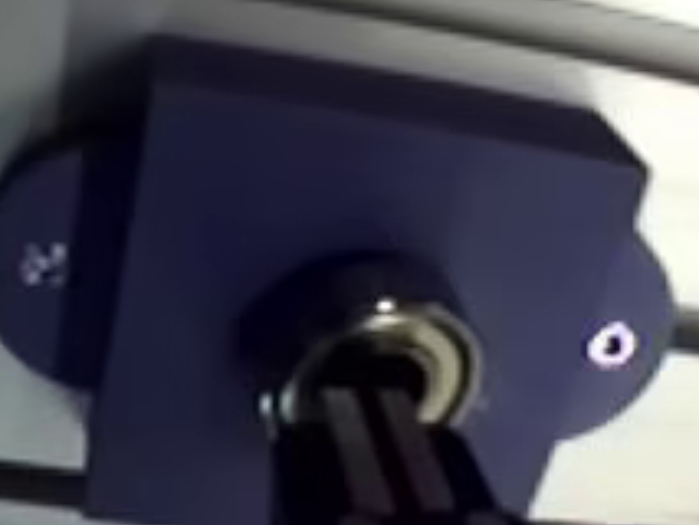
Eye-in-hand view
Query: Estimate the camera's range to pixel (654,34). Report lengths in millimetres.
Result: approximately 208 mm
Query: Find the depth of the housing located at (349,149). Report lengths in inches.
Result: approximately 7 in
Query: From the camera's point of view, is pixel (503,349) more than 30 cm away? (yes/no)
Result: no
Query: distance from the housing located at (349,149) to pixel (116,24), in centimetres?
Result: approximately 4 cm
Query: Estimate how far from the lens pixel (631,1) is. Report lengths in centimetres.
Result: approximately 20 cm
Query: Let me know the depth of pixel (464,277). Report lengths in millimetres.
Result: approximately 188 mm
